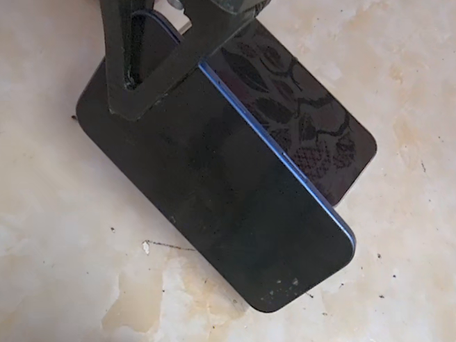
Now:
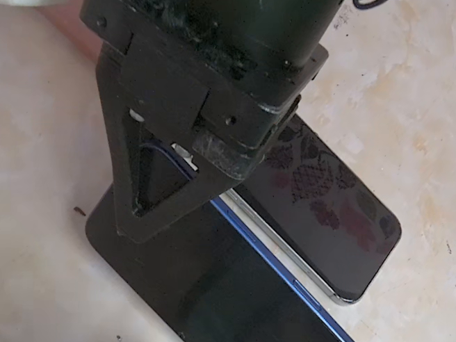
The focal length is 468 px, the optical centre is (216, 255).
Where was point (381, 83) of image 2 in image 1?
[360, 18]
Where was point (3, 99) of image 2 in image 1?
[7, 20]
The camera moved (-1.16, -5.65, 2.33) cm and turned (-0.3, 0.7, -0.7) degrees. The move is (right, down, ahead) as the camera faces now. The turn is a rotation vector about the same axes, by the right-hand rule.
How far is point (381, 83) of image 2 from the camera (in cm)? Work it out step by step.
Match in image 1: (360, 18)
Lens distortion: small, but non-square pixels can throw off triangulation
Estimated depth ~ 34.7 cm
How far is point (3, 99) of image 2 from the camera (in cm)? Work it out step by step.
Match in image 1: (7, 20)
Lens distortion: small, but non-square pixels can throw off triangulation
Estimated depth ~ 25.9 cm
